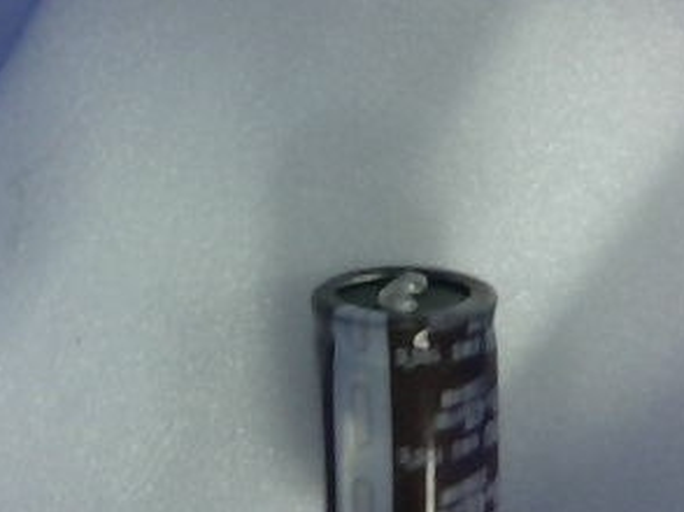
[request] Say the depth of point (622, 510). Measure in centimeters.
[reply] Close to 23.0 centimeters.
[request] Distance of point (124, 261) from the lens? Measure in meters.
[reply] 0.208 meters, roughly.
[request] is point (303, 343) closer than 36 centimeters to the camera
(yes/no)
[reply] Yes.
